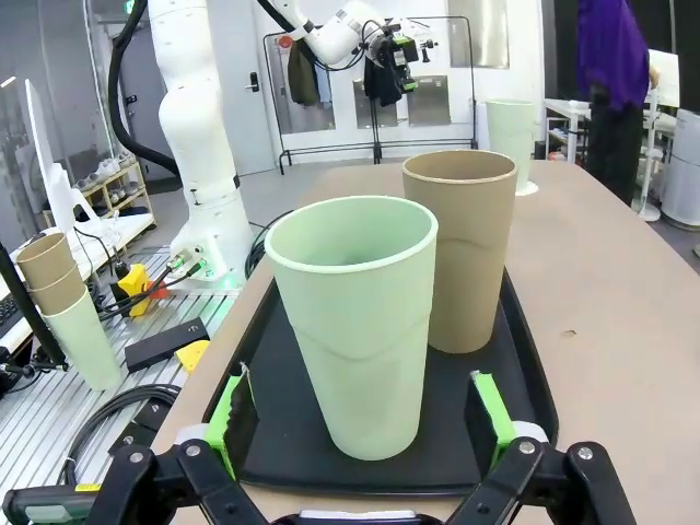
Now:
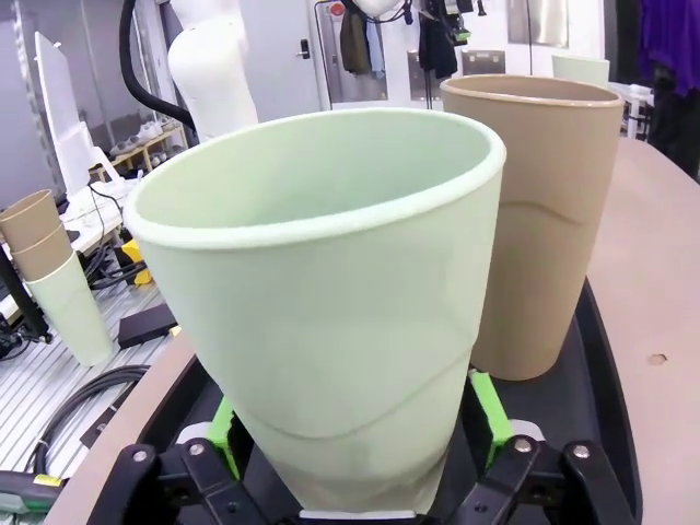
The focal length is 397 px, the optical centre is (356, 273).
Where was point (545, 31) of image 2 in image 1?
[486, 54]
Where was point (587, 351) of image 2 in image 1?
[513, 332]
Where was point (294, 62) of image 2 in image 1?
[244, 95]
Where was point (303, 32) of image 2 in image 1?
[252, 65]
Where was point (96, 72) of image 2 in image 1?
[55, 109]
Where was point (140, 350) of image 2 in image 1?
[148, 372]
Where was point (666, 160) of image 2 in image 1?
[590, 179]
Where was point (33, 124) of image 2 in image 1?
out of view
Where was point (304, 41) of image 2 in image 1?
[253, 74]
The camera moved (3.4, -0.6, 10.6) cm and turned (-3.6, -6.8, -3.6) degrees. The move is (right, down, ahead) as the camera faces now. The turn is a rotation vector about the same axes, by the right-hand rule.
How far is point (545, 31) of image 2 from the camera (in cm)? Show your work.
Same point in image 1: (486, 54)
Lens distortion: too large to triangulate
Depth ≈ 299.5 cm
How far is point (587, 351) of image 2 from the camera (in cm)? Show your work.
Same point in image 1: (513, 332)
Lens distortion: too large to triangulate
Depth ≈ 21.6 cm
